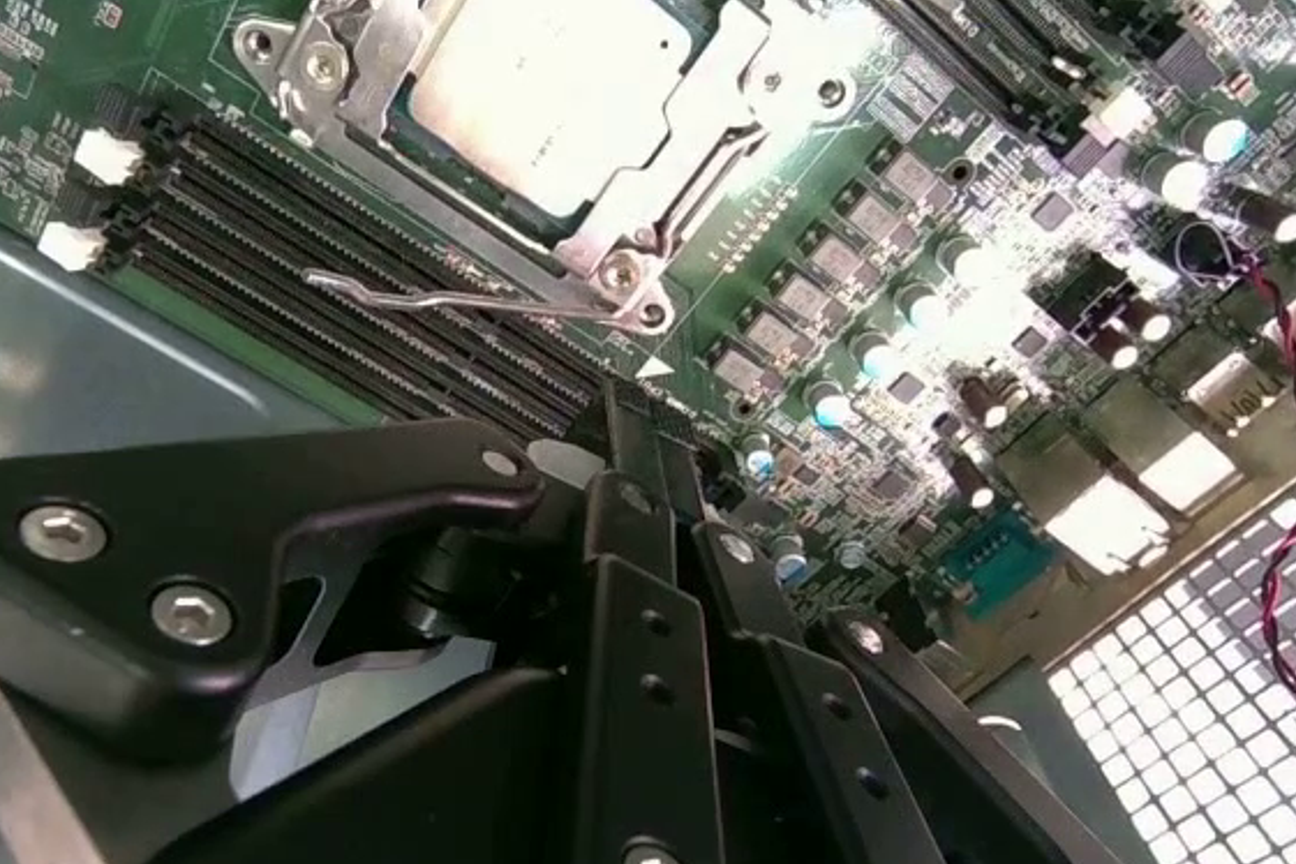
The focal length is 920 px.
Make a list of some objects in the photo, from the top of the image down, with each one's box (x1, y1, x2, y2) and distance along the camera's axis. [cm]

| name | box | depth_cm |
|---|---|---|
| cylindrical capacitor | [1180, 111, 1252, 164] | 17.2 |
| cylindrical capacitor | [1141, 152, 1211, 213] | 17.7 |
| black RAM slot | [166, 171, 584, 420] | 19.1 |
| black RAM slot | [148, 208, 571, 430] | 20.2 |
| cylindrical capacitor | [938, 236, 1003, 289] | 18.5 |
| black RAM slot | [129, 240, 448, 418] | 20.2 |
| cylindrical capacitor | [899, 282, 949, 330] | 19.0 |
| cylindrical capacitor | [1116, 296, 1176, 344] | 18.8 |
| cylindrical capacitor | [1090, 326, 1139, 370] | 19.3 |
| cylindrical capacitor | [850, 330, 899, 381] | 19.6 |
| cylindrical capacitor | [959, 377, 1010, 430] | 20.4 |
| cylindrical capacitor | [804, 379, 855, 430] | 20.3 |
| cylindrical capacitor | [739, 432, 776, 481] | 21.2 |
| cylindrical capacitor | [945, 453, 996, 511] | 21.5 |
| cylindrical capacitor | [769, 536, 809, 587] | 22.7 |

